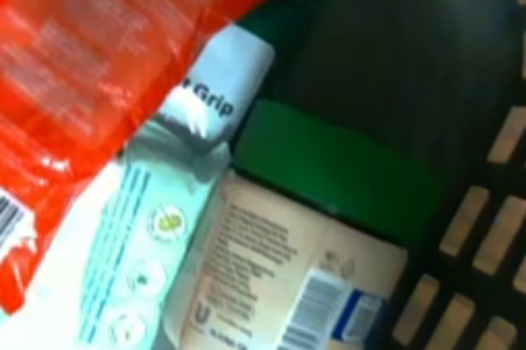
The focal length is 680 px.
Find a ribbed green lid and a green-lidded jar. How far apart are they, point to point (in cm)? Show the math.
Ribbed green lid: at (305, 156), depth ~ 19.2 cm
Green-lidded jar: at (324, 203), depth ~ 19.2 cm
Difference in the image plane ~ 1.5 cm
Depth difference = 19.2 - 19.2 = 0.0 cm
Total distance = sqrt(difference in the image plane**2 + depth difference**2) = sqrt(1.5**2 + 0.0**2) = 1.5 cm
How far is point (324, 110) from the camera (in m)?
0.25
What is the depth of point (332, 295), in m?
0.20
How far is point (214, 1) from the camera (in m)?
0.20
